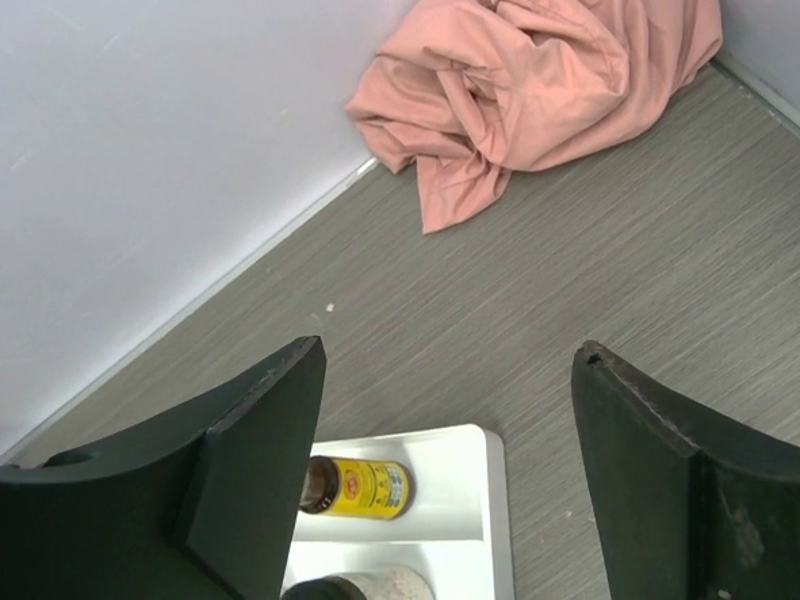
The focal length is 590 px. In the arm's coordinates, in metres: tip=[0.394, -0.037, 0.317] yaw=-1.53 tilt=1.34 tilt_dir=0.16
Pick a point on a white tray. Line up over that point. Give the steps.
White tray: at (447, 539)
Where the gripper would land: (635, 478)
Gap right in the picture: about -0.140 m
Gap up in the picture: about -0.037 m
Picture right, in the arm's axes = (cos(yaw), sin(yaw)) = (cos(-1.53), sin(-1.53)) = (0.041, -0.999)
Picture up, in the arm's axes = (-sin(yaw), cos(yaw)) = (0.999, 0.041)
Move = gap right * picture right + gap up * picture up = -0.140 * (0.041, -0.999) + (-0.037) * (0.999, 0.041) = (-0.043, 0.138) m
Goal = tip + move = (0.394, -0.037) + (-0.043, 0.138) = (0.351, 0.101) m
Distance to move = sqrt((-0.043)^2 + 0.138^2) = 0.145 m
Lined up to begin with (within 0.02 m)? 0.145 >= 0.02, so no
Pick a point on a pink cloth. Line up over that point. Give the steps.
Pink cloth: at (531, 68)
Where the gripper would land: (635, 478)
Gap right in the picture: about -0.023 m
Gap up in the picture: about 0.280 m
Picture right, in the arm's axes = (cos(yaw), sin(yaw)) = (cos(-1.53), sin(-1.53)) = (0.041, -0.999)
Picture up, in the arm's axes = (-sin(yaw), cos(yaw)) = (0.999, 0.041)
Move = gap right * picture right + gap up * picture up = -0.023 * (0.041, -0.999) + 0.280 * (0.999, 0.041) = (0.279, 0.034) m
Goal = tip + move = (0.394, -0.037) + (0.279, 0.034) = (0.673, -0.003) m
Distance to move = sqrt(0.279^2 + 0.034^2) = 0.281 m
Lined up to begin with (within 0.02 m)? 0.281 >= 0.02, so no
